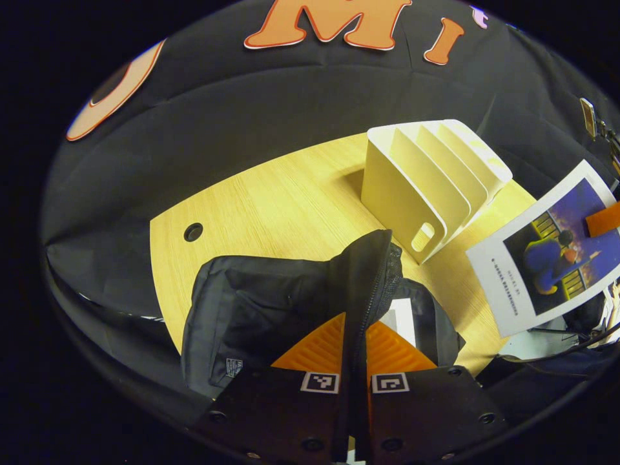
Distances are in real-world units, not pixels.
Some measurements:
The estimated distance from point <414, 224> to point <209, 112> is 494 mm.
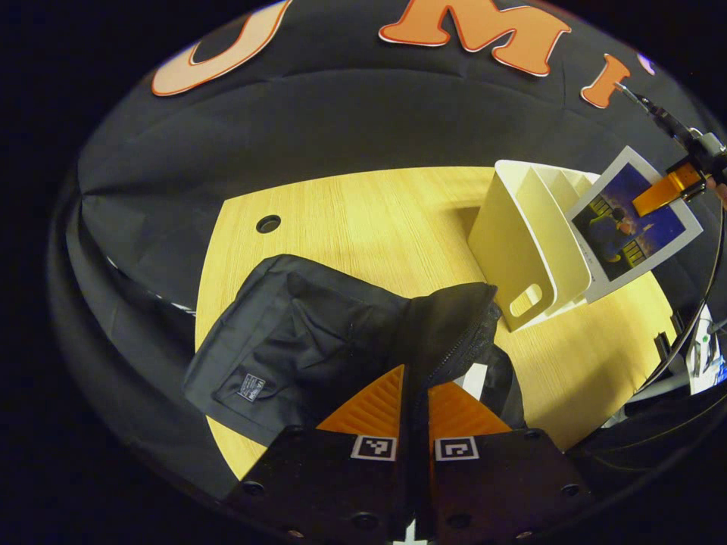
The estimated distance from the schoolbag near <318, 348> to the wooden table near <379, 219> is 316 mm.
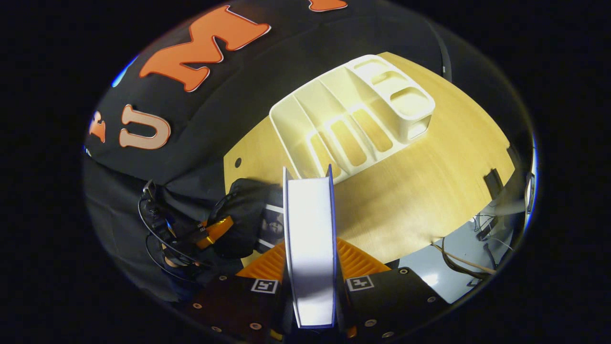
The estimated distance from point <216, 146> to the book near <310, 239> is 821 mm.
